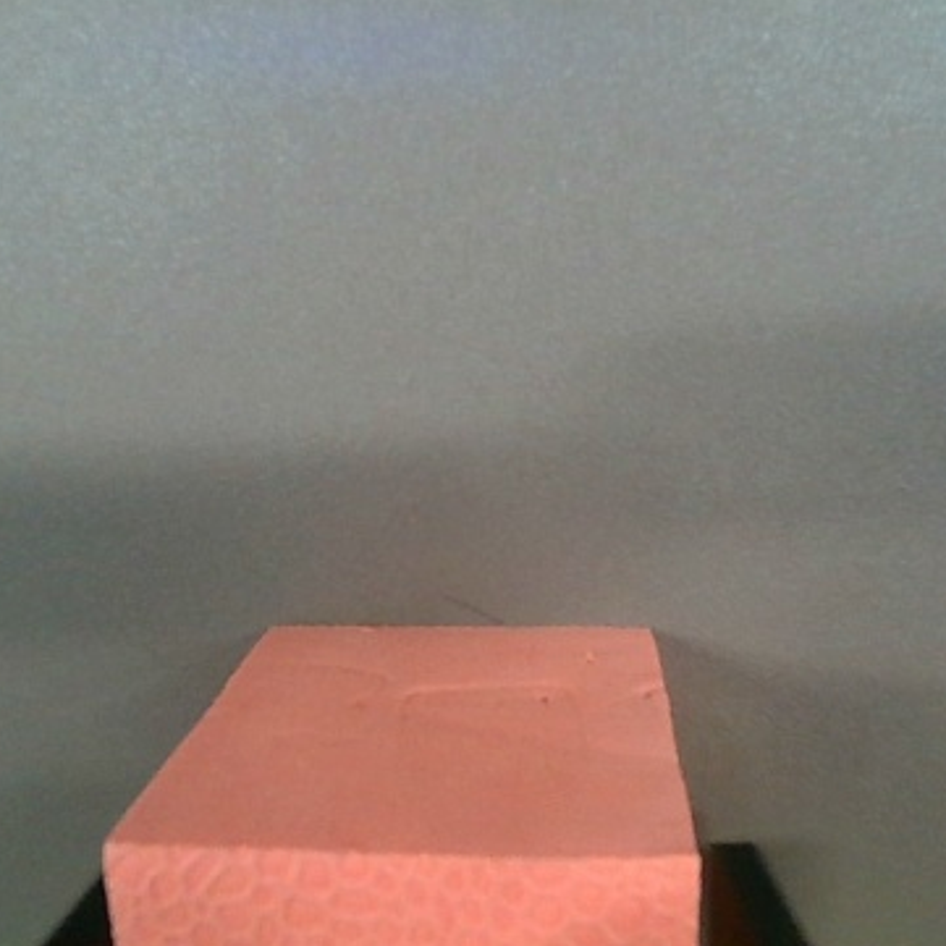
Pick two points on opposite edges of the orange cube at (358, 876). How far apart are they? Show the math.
Actual size ~ 6.0 cm
Edge pixels: (106, 876), (700, 876)
Size in pixels = 700 - 106 = 594 px
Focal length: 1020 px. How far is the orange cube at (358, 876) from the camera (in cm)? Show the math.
Depth = focal length * actual size / size in pixels = 1020 * 6.0 / 594 = 10.3 cm
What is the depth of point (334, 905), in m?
0.101
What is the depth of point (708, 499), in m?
0.152
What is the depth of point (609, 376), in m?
0.148
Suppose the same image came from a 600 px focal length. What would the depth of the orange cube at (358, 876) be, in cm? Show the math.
Depth = focal length * actual size / size in pixels = 600 * 6.0 / 594 = 6.1 cm
